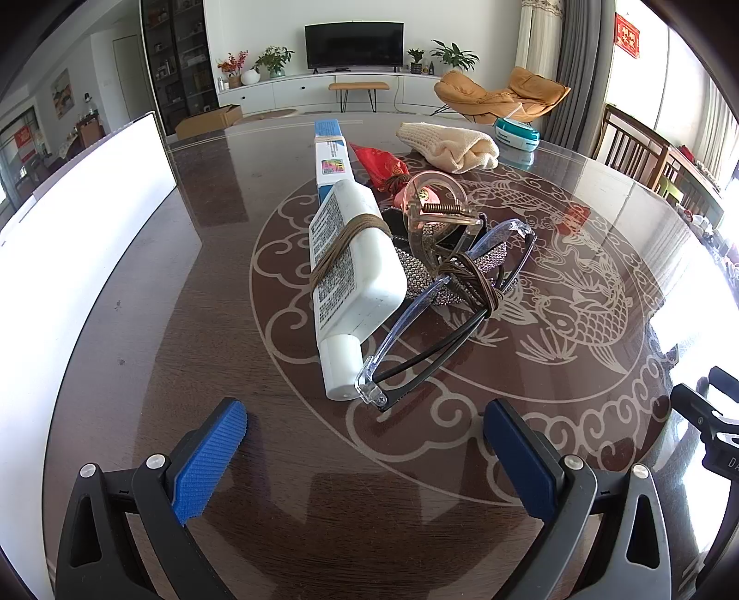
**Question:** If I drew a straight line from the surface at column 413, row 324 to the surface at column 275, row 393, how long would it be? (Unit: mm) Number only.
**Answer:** 75

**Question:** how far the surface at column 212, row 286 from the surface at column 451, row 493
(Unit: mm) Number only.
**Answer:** 172

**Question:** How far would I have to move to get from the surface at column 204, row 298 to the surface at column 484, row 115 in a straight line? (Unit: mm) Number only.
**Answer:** 1852

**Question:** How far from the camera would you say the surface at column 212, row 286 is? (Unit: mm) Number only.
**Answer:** 161

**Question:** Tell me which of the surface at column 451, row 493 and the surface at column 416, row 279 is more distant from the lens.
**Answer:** surface at column 416, row 279

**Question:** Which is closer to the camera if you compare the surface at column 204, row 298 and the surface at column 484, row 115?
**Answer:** surface at column 204, row 298

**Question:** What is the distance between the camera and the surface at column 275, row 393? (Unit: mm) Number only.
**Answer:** 122

